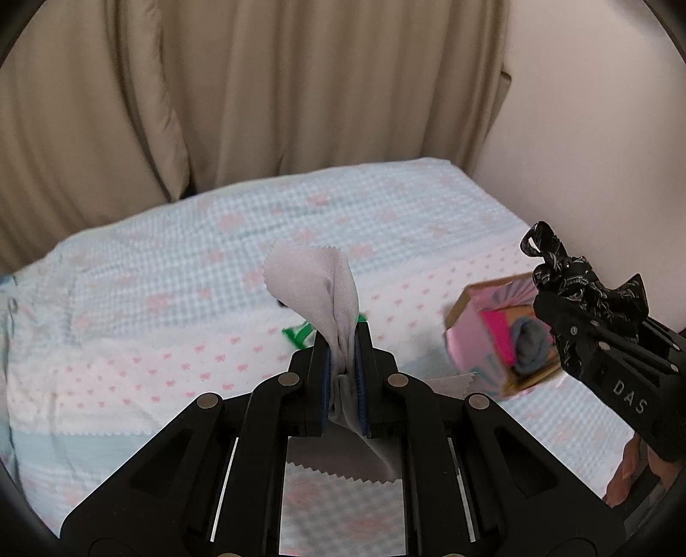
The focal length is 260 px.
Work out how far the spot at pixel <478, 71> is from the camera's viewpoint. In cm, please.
About 67.5 centimetres.
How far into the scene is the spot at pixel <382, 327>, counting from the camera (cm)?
About 41.1 centimetres from the camera.
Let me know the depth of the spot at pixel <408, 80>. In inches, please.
Roughly 25.9 inches from the viewpoint.
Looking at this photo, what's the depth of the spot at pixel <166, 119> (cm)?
About 44.7 centimetres from the camera.
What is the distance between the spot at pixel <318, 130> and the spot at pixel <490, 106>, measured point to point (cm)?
roughly 62.5 centimetres
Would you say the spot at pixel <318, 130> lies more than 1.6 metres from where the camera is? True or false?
False
